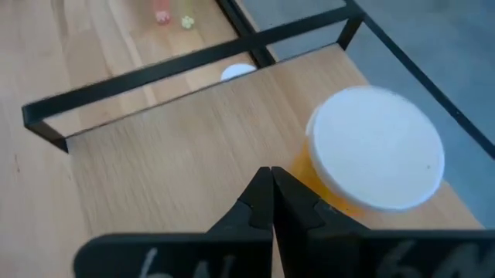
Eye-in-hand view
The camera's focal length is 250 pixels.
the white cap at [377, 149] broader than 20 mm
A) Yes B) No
A
